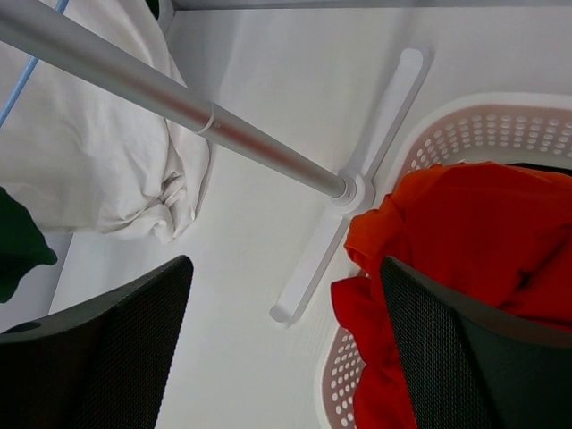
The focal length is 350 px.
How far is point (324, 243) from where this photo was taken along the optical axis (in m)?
0.43

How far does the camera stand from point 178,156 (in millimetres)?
521

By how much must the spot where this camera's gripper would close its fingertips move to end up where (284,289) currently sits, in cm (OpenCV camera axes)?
(-0.6, 7.5, 29.8)

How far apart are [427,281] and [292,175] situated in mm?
216

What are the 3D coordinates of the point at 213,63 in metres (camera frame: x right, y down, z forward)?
(-0.133, -0.266, 0.601)

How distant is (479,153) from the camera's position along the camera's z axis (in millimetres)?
360

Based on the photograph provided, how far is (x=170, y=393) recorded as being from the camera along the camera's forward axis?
1.773 ft

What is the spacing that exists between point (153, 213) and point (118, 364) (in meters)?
0.48

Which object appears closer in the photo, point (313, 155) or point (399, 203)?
point (399, 203)

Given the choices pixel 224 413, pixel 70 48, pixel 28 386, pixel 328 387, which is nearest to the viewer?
pixel 28 386

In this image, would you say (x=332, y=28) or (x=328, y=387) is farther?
(x=332, y=28)

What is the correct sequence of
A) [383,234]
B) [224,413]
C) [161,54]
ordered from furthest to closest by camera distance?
[224,413], [161,54], [383,234]

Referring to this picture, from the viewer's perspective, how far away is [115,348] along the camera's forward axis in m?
0.09

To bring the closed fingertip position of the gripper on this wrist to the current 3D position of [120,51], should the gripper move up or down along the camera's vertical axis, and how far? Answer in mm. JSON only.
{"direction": "up", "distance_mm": 97}

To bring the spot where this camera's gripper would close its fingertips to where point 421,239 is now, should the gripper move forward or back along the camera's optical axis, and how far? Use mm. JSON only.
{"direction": "forward", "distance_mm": 95}

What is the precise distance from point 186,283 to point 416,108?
364 millimetres

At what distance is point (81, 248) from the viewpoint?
0.72 m

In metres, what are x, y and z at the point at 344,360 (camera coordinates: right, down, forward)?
(0.056, 0.147, 0.355)

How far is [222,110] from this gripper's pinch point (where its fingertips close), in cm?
12.3

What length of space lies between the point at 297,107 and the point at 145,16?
21.6 cm

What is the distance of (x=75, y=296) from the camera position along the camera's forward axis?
707 millimetres

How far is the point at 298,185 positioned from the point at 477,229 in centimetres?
28.7

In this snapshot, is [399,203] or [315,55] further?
[315,55]

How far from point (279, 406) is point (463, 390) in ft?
1.38

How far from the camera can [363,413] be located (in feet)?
1.01

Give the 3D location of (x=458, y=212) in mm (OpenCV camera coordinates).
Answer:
(109, -3, 225)

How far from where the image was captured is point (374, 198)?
41.7 centimetres
